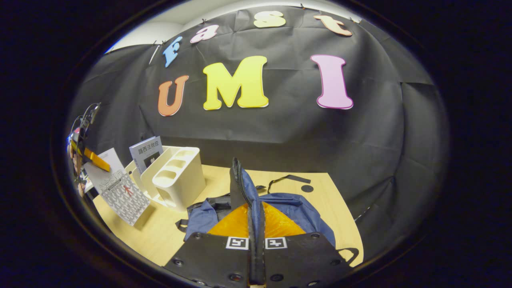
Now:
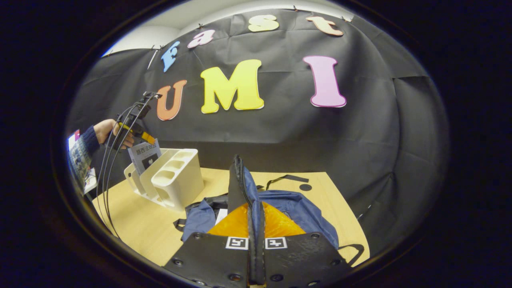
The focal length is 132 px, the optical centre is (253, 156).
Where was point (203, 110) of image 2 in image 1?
[205, 107]
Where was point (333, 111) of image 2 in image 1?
[339, 112]
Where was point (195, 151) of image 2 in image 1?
[197, 150]
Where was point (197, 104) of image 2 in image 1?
[199, 100]
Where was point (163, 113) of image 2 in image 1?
[164, 108]
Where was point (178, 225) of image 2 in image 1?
[180, 225]
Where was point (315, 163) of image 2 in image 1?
[318, 164]
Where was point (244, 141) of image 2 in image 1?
[247, 140]
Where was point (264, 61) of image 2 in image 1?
[269, 58]
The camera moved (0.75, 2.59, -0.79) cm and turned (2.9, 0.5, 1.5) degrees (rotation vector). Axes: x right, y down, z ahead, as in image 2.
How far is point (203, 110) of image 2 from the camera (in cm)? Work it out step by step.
Match in image 1: (205, 107)
Lens distortion: too large to triangulate
Estimated depth ≈ 64.9 cm
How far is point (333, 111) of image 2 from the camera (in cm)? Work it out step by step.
Match in image 1: (339, 112)
Lens distortion: too large to triangulate
Estimated depth ≈ 46.3 cm
